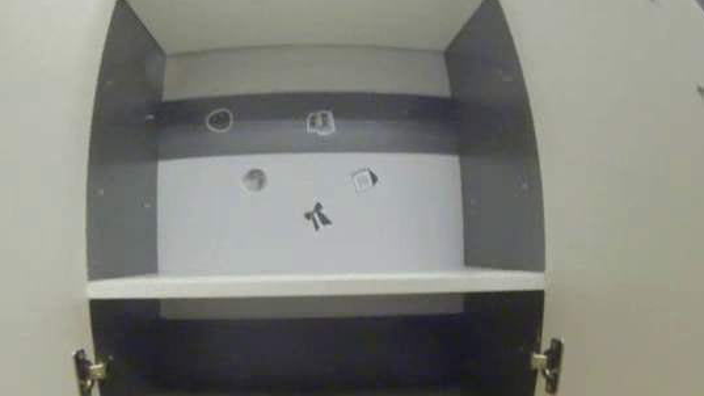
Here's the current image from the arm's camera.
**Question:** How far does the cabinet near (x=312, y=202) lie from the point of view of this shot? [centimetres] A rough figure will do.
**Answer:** 70cm

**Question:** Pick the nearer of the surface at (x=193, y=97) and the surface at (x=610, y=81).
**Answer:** The surface at (x=610, y=81)

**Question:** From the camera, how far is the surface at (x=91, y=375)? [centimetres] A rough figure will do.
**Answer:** 32cm

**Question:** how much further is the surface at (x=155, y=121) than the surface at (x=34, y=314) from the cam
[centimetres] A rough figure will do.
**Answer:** 40cm

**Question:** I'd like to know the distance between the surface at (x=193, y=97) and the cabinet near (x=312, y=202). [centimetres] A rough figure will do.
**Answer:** 31cm

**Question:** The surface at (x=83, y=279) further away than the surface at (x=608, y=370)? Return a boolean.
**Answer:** True

